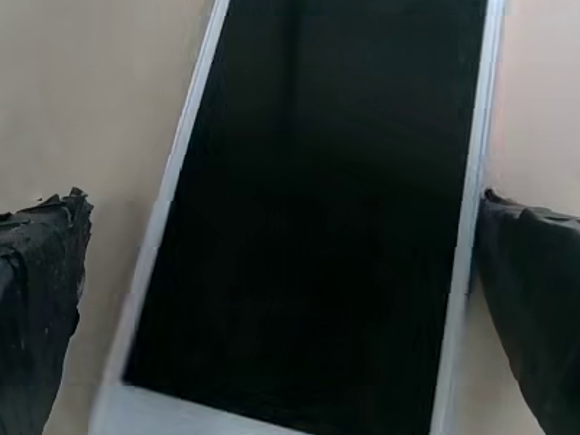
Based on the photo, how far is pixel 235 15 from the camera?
0.112m

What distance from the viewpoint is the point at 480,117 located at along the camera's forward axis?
4.24 inches

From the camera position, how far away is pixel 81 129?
0.111 metres

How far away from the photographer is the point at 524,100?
114 millimetres

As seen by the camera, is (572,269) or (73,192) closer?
(572,269)

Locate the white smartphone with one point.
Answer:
[323,191]

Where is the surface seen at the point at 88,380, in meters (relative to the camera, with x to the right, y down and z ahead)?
(-0.035, 0.029, 0.098)

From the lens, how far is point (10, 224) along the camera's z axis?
7.8 centimetres

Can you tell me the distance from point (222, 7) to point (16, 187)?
55mm

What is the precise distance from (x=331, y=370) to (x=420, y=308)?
0.69 inches

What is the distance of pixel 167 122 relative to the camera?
0.111 m

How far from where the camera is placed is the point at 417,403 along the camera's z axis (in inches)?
3.64

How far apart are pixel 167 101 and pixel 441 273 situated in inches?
2.40

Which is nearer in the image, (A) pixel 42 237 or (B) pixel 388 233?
(A) pixel 42 237

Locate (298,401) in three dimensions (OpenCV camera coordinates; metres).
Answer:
(0.001, 0.029, 0.092)

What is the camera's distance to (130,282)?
0.102 meters
